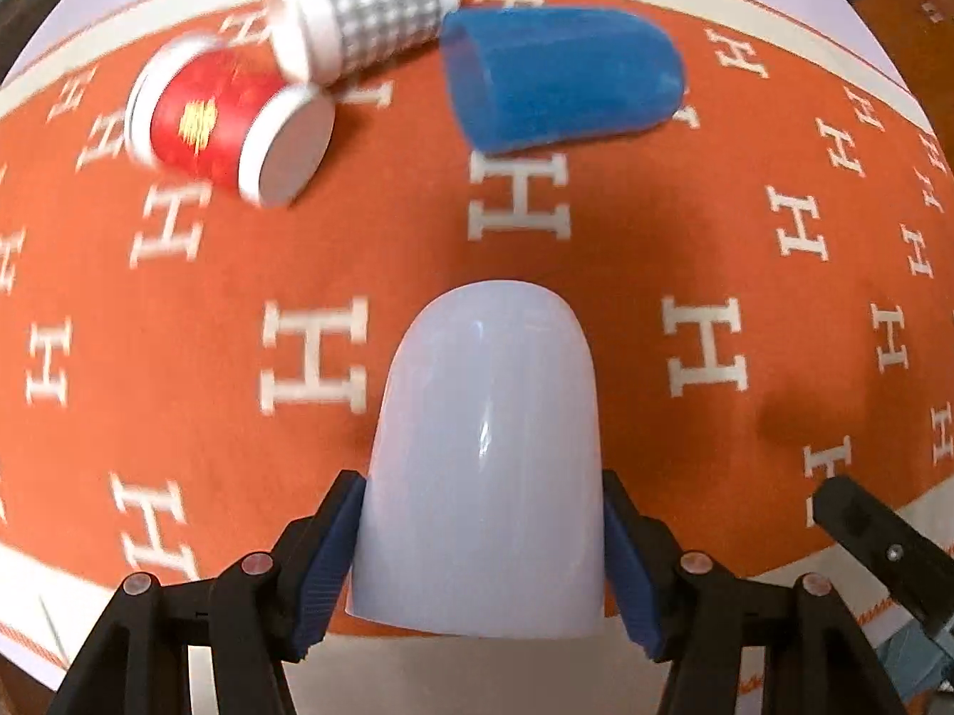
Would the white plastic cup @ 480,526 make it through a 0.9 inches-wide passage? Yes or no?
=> no
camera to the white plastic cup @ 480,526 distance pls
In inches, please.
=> ~3.4 inches
